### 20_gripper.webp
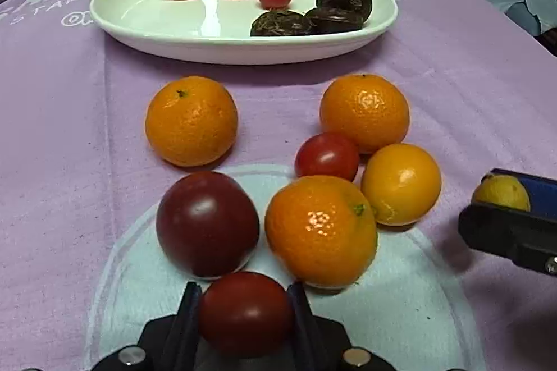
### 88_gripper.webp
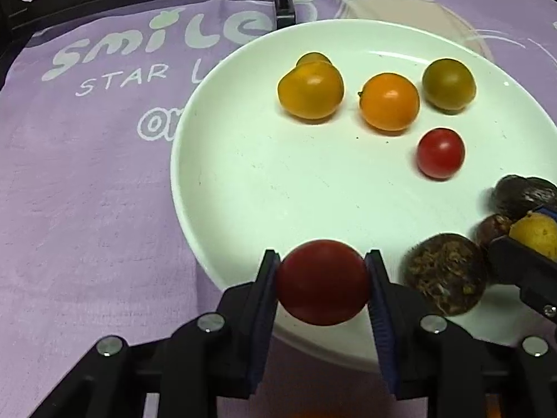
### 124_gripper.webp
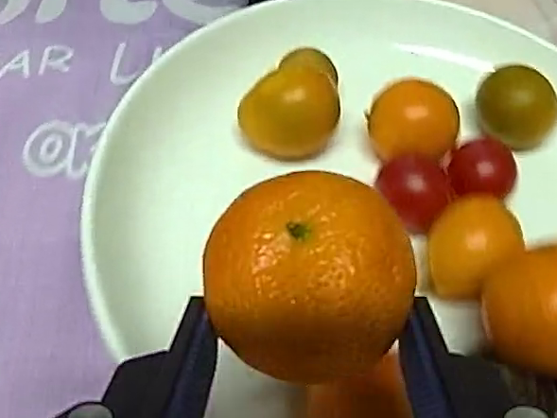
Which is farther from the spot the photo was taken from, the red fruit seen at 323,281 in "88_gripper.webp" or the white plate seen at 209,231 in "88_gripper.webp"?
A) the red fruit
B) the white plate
B) the white plate
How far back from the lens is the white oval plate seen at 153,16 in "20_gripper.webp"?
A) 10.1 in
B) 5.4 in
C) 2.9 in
A) 10.1 in
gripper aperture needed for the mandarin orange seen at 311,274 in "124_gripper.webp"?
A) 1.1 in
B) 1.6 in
B) 1.6 in
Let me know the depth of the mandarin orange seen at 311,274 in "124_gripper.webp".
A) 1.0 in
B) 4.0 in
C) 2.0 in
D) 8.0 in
B) 4.0 in
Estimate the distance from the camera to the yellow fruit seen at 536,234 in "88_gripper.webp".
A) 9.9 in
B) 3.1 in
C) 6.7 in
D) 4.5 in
D) 4.5 in
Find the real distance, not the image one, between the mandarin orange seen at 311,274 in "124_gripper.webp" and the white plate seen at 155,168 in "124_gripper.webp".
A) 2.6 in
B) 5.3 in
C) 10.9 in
B) 5.3 in
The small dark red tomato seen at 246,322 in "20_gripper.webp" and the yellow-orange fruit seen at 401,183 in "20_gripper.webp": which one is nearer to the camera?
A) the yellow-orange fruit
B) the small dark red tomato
B) the small dark red tomato
